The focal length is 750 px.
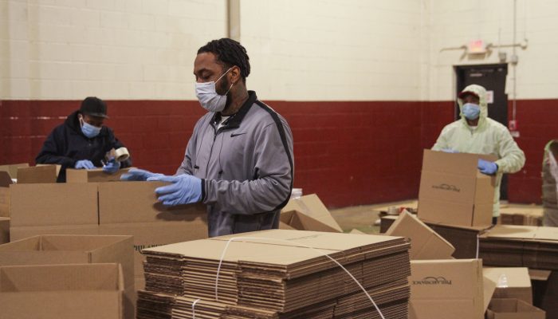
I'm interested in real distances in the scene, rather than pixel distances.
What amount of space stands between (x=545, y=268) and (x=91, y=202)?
2973 mm

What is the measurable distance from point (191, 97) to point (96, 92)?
116 cm

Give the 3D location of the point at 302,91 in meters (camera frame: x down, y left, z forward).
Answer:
(-0.84, -0.29, 9.23)

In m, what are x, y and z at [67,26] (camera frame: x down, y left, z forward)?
(-1.20, 1.91, 6.78)

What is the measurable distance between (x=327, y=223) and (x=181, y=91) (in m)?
3.45

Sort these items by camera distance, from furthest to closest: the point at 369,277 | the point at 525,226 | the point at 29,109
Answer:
the point at 29,109, the point at 525,226, the point at 369,277

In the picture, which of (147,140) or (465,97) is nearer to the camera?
(465,97)

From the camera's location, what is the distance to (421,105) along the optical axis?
36.3 feet

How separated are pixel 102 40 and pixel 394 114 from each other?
4.86m

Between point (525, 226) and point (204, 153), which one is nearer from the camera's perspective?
point (204, 153)

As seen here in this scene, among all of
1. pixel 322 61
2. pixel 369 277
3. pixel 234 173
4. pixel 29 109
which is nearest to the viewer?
pixel 369 277

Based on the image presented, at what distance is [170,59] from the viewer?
7.62 metres

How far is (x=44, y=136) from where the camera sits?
6.73 meters

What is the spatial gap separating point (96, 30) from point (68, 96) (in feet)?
2.20

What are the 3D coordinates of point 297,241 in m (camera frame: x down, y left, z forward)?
(0.27, -0.06, 2.50)

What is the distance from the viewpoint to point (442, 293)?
11.8 feet

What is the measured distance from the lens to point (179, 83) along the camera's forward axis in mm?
7758

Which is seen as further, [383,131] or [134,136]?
[383,131]

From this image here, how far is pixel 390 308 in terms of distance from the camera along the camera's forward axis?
2514 millimetres

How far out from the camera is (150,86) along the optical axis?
7.50 metres

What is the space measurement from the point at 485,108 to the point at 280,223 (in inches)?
86.3

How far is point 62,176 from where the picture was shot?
4.84m

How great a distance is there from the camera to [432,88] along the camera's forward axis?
1101 cm
